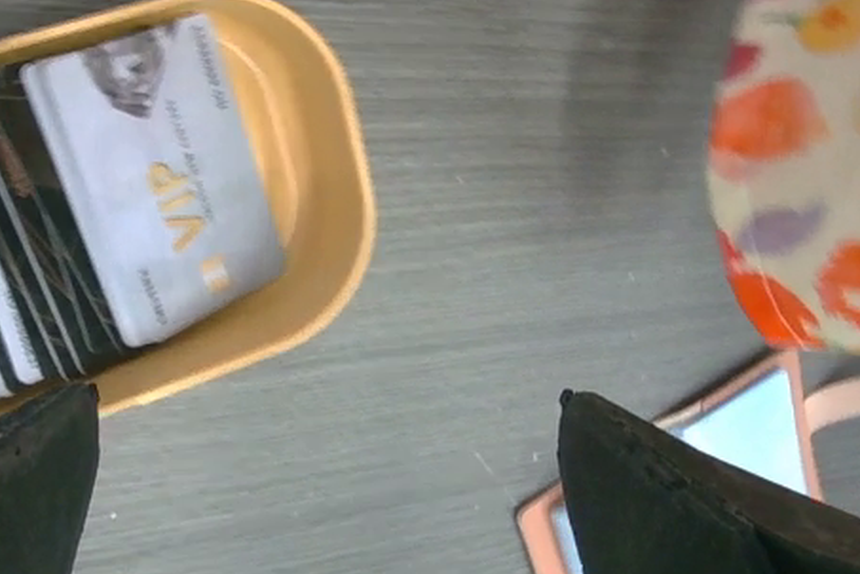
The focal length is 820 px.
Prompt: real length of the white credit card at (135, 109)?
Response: Roughly 0.084 meters at its longest.

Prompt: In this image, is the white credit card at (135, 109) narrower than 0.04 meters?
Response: No.

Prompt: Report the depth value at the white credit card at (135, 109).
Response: Looks like 0.230 meters.

